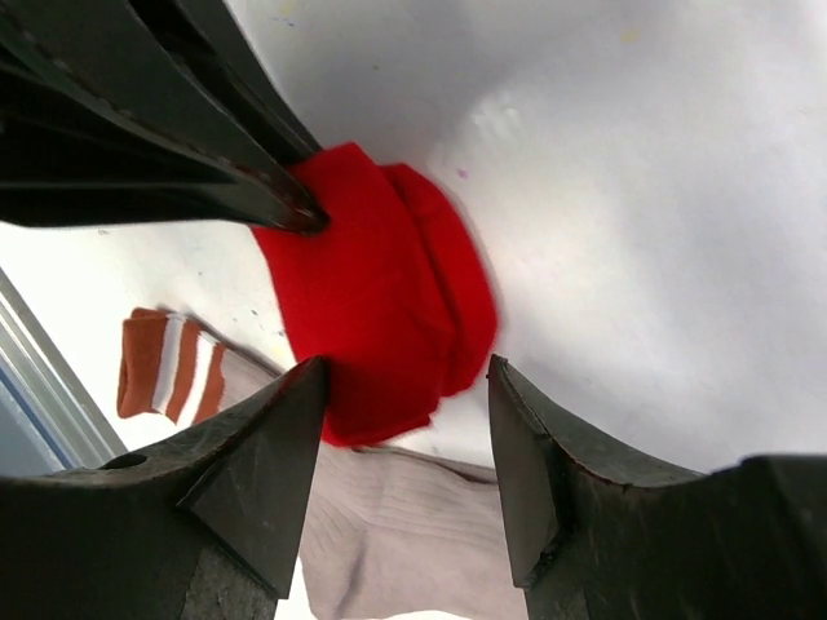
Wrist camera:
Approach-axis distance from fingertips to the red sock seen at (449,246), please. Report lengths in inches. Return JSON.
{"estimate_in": 1.2}
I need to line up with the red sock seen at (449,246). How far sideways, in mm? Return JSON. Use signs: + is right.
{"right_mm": 13}
